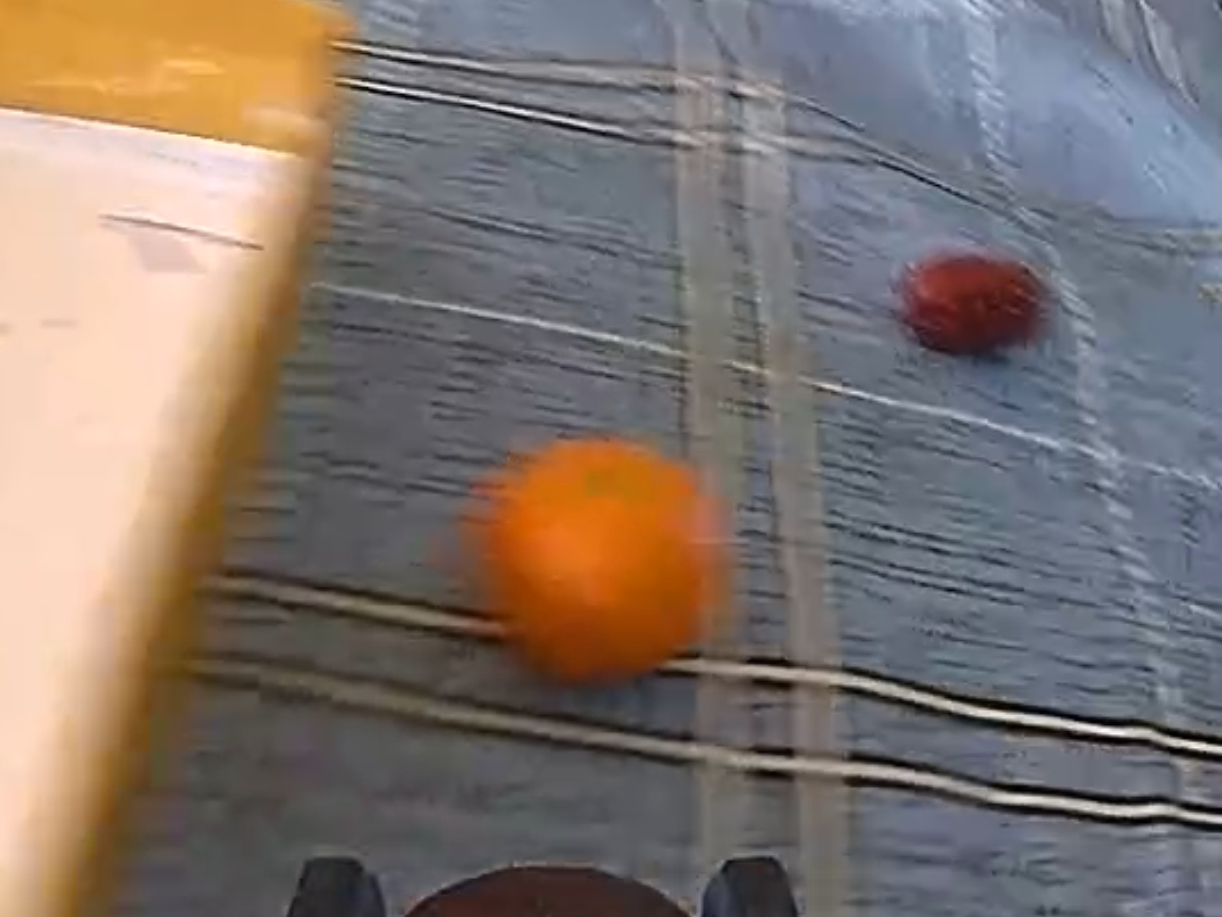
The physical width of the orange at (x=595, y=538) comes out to 3.4 centimetres.
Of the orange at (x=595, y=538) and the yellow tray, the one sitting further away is the yellow tray.
